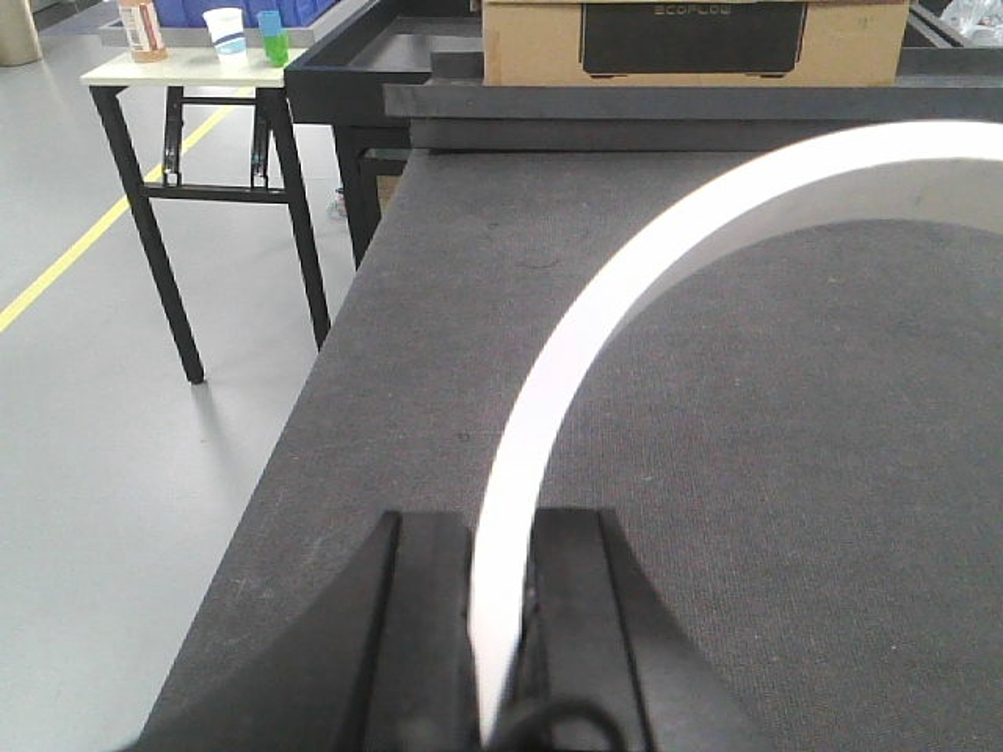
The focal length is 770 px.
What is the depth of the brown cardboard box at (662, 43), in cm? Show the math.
Actual size ≈ 46.9 cm
Edges: (485, 43), (900, 43)
Apparent size = 900 - 485 = 415 px
Depth = focal length · actual size / apparent size = 770 · 46.9 / 415 = 87.0 cm
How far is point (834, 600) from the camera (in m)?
0.409
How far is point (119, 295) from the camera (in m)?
2.292
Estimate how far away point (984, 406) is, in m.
0.541
